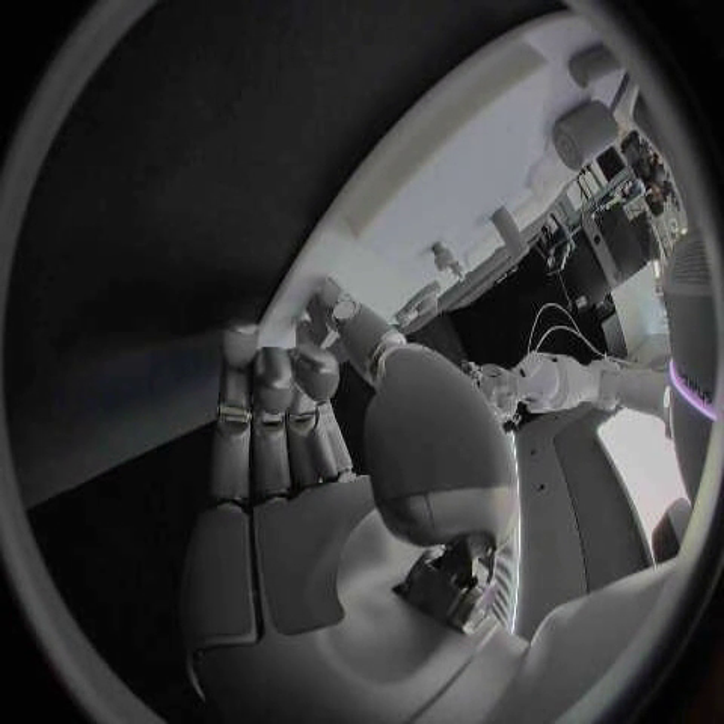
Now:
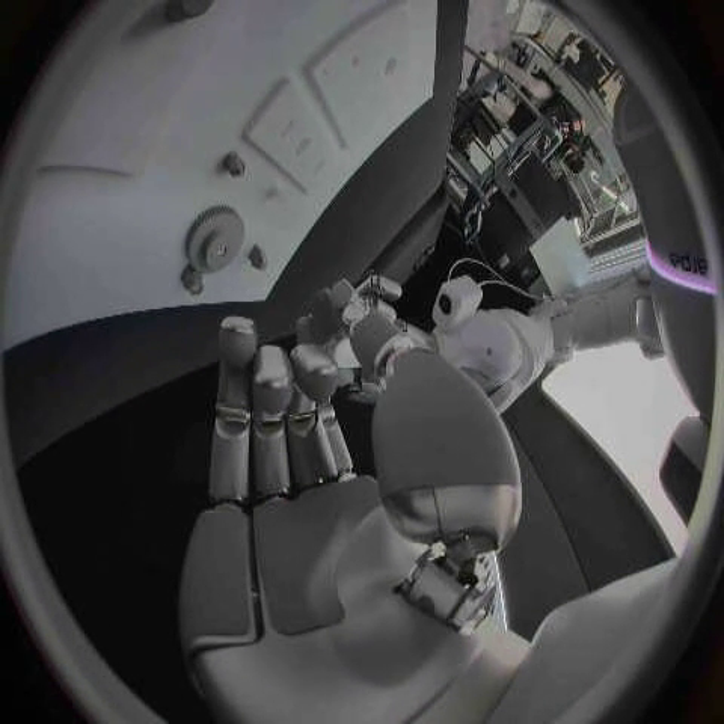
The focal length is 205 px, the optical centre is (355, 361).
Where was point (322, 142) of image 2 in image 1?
[487, 254]
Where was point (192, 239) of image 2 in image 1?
[415, 310]
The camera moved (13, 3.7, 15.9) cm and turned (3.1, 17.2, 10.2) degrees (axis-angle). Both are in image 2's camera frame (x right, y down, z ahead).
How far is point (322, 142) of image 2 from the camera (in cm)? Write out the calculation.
Same point in image 1: (487, 254)
Lens distortion: too large to triangulate
Estimated depth ≈ 16.5 cm
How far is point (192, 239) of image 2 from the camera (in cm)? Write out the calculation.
Same point in image 1: (415, 310)
Lens distortion: too large to triangulate
Estimated depth ≈ 13.0 cm
